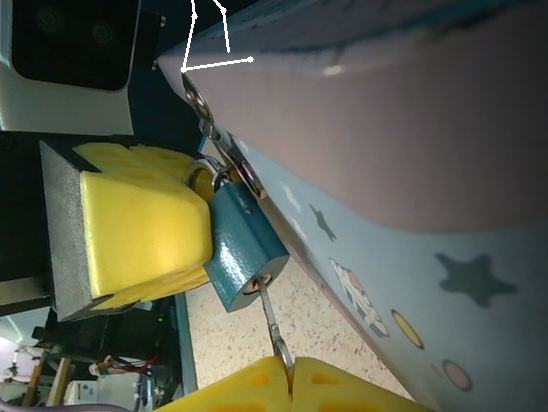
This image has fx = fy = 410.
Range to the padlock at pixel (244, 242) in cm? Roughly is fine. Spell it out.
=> ten centimetres
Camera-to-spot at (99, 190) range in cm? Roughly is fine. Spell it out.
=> eleven centimetres
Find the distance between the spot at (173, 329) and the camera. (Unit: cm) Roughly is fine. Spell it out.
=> fifty centimetres
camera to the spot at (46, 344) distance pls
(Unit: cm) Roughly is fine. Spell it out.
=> forty-three centimetres
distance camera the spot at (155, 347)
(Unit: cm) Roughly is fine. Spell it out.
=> fifty centimetres
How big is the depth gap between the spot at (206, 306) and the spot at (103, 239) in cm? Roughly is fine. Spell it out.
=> thirty-three centimetres
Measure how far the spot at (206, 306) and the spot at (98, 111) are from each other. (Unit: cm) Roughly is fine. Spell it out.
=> thirty-one centimetres
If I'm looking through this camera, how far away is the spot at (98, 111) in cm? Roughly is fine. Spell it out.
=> seventeen centimetres
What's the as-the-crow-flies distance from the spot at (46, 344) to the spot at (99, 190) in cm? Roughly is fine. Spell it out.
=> forty-one centimetres
